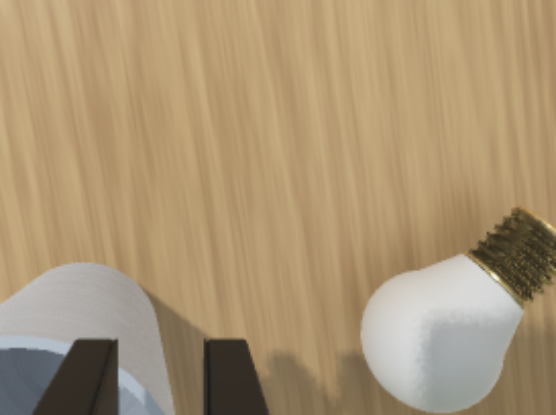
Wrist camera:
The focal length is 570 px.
Does the bulb lie left or right of the jaws?

Right

is it lined up with the cup within 50 millimeters or not
(yes/no)

No

Is the gripper to the left of pixel x=536, y=153 in the image? (yes/no)

Yes

Is the pointing axis of your fingers within 30 millimeters of pixel x=383, y=277? (yes/no)

No

What is the projected distance from the fingertips to the bulb along the approach direction?

About 66 millimeters

How far does the arm still need to advance before the fingertips are even with the cup?

About 87 millimeters

